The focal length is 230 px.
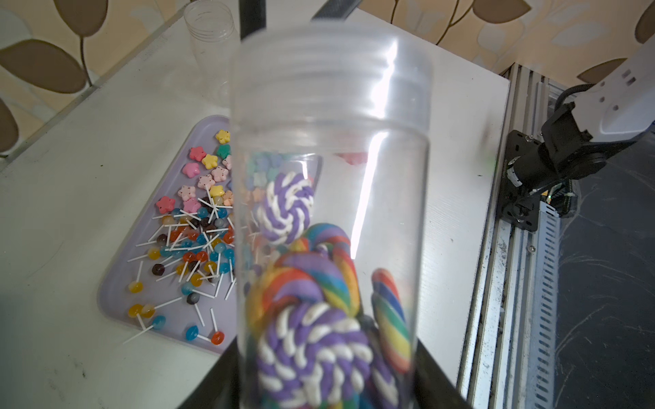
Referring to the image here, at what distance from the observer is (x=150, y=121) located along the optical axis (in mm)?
385

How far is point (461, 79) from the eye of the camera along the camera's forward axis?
0.51 m

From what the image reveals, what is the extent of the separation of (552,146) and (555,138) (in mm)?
10

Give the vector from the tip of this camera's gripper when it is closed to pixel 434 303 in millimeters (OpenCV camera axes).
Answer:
(161, 89, 247)

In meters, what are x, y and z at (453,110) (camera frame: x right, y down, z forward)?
(0.265, -0.183, 0.479)

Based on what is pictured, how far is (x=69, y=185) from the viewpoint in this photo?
0.33 m

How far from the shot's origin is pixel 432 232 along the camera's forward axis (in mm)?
380

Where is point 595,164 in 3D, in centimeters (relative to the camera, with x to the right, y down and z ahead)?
(35.7, -4.9, 30.3)

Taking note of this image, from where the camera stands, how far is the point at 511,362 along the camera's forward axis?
324 mm

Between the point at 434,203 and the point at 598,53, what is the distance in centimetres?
49.6

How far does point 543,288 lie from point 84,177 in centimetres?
72.8

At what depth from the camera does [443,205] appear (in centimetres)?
40.1

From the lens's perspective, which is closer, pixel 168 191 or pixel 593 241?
pixel 168 191

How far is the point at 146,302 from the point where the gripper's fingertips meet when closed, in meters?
0.31

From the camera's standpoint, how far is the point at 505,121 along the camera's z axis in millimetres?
487

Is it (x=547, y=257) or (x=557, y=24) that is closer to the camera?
(x=547, y=257)

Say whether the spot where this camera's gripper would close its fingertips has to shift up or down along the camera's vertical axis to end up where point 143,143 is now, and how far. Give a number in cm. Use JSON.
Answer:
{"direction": "up", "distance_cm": 14.1}

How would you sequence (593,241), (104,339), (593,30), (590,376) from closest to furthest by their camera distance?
(104,339), (590,376), (593,241), (593,30)

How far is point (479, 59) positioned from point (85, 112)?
0.84 metres

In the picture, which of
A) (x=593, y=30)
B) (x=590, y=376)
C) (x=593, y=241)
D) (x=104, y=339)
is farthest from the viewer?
(x=593, y=30)

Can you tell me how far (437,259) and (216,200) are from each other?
353 millimetres

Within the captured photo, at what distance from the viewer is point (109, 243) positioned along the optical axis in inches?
12.34

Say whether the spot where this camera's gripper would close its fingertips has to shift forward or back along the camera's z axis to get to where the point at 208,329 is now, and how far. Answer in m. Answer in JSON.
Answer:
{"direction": "forward", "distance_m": 0.196}

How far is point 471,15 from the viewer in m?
0.53

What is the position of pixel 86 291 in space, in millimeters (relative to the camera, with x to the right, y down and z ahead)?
(-307, 105, 291)

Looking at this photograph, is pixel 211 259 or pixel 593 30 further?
pixel 593 30

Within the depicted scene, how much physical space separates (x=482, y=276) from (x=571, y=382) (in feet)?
0.55
